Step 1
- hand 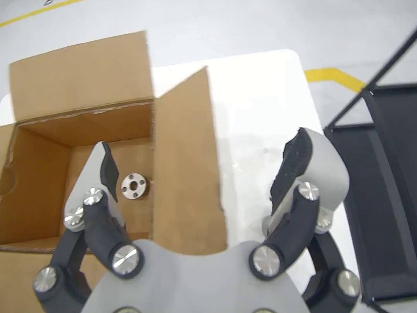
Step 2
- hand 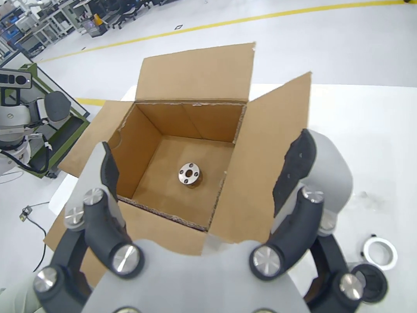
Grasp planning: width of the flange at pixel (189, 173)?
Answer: It measures about 0.056 m.
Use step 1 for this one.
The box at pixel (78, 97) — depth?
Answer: I'd estimate 0.333 m.
